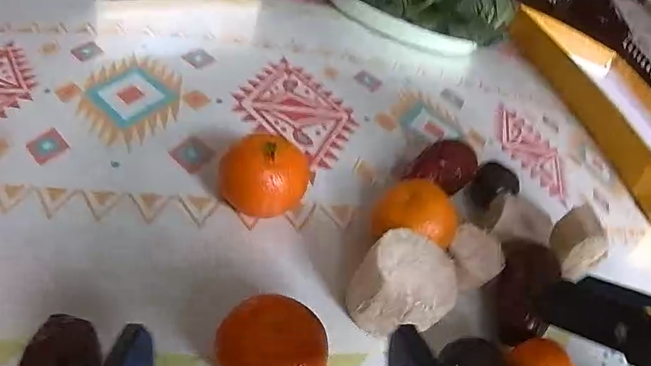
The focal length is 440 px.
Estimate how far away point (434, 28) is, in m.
0.331
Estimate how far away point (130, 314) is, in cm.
14.9
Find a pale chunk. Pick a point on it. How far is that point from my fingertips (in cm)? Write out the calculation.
Where the fingertips would meet: pixel (270, 330), depth ≈ 13.1 cm
Pale chunk: pixel (405, 281), depth ≈ 14.4 cm
Forward = object depth − fingertip depth = 14.4 − 13.1 = 1.3 cm
Right of the fingertips ≈ 4.6 cm
Down from the fingertips ≈ -1.3 cm
Straight-line distance = √(forward² + right² + down²) = √(1.3² + 4.6² + (-1.3)²) = 5.0 cm
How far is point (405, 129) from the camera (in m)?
0.259
